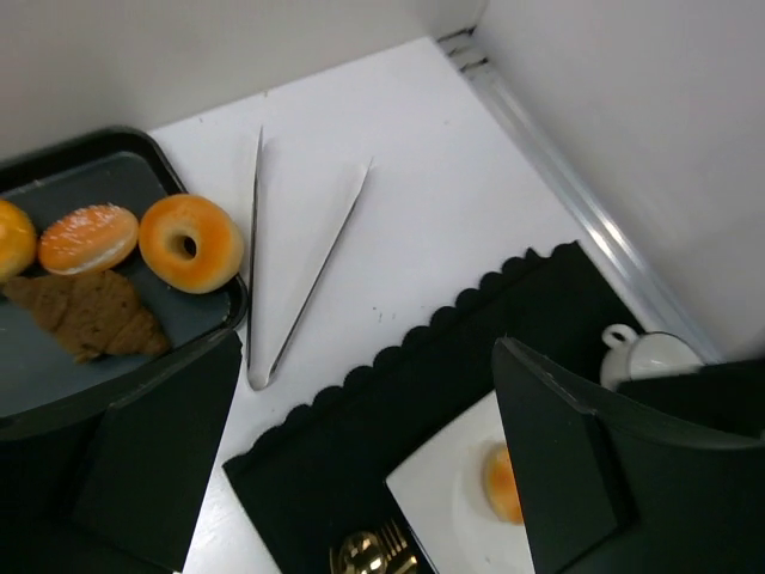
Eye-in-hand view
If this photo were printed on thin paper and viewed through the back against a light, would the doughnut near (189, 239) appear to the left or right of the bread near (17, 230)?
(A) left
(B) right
A

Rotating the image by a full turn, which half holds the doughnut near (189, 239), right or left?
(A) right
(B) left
B

